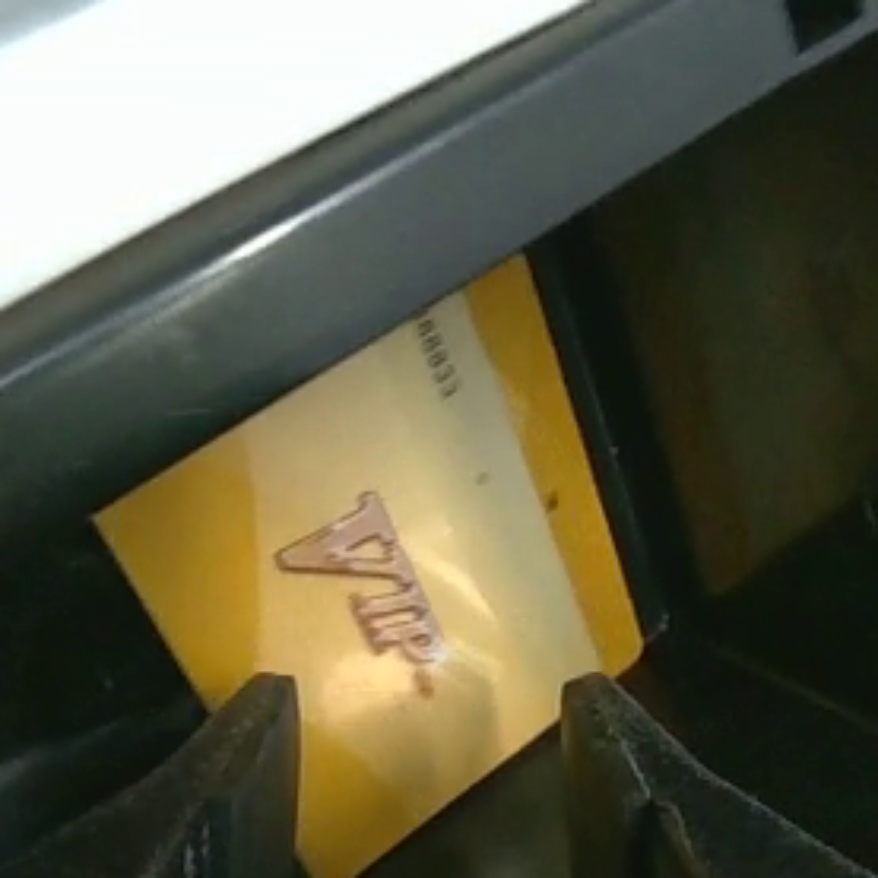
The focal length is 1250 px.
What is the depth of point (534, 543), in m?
0.177
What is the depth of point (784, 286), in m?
0.139
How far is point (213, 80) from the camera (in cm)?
13.9
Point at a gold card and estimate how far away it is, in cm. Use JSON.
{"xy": [394, 540], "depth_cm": 16.4}
